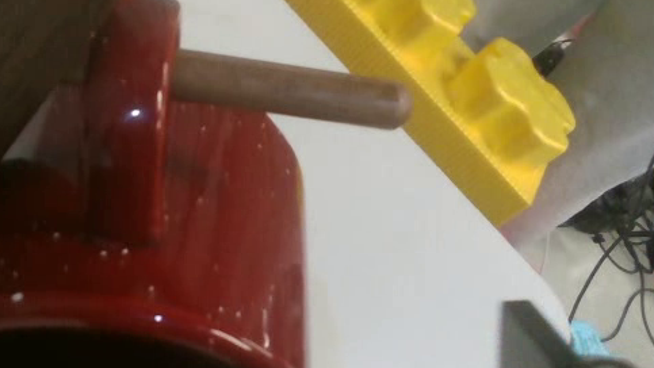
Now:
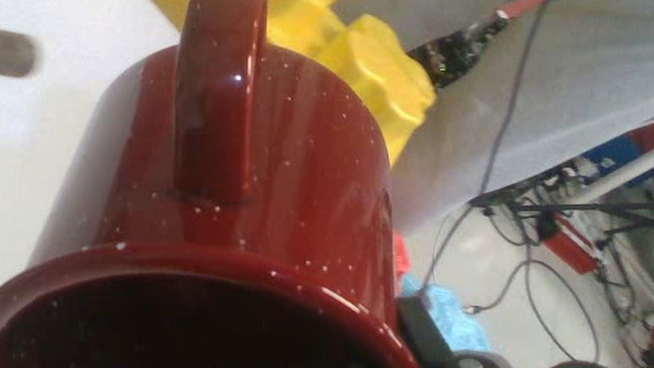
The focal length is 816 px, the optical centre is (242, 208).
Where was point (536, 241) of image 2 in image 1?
[649, 268]
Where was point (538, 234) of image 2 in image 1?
[650, 261]
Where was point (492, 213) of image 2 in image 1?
[602, 239]
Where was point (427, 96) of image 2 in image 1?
[568, 121]
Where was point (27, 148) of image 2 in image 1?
hidden
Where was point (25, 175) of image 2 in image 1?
hidden
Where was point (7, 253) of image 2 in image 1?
hidden
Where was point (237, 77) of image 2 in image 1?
moved
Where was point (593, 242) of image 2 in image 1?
out of view
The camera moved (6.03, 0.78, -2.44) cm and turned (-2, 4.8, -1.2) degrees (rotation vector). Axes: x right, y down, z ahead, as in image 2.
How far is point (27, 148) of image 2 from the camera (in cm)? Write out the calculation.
Same point in image 1: hidden, so can't triangulate
Depth ~ 39.0 cm
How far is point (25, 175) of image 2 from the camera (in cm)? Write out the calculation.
Same point in image 1: hidden, so can't triangulate
Depth ~ 38.0 cm
